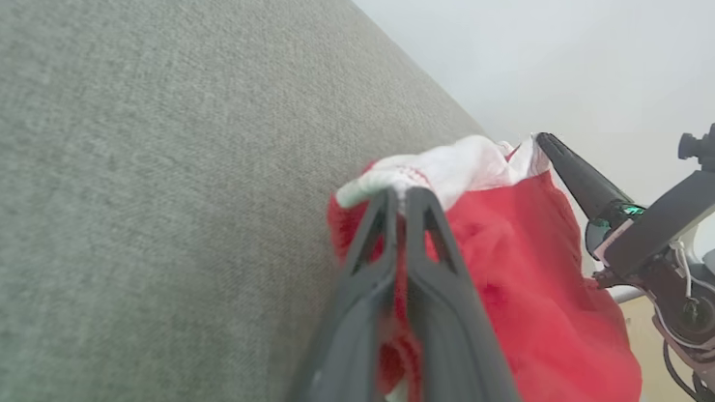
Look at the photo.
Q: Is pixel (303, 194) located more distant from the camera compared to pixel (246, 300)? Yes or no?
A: Yes.
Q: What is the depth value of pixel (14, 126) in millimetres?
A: About 104 millimeters.
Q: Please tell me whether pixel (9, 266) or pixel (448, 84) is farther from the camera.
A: Pixel (448, 84).
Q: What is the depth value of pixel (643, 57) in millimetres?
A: About 572 millimeters.
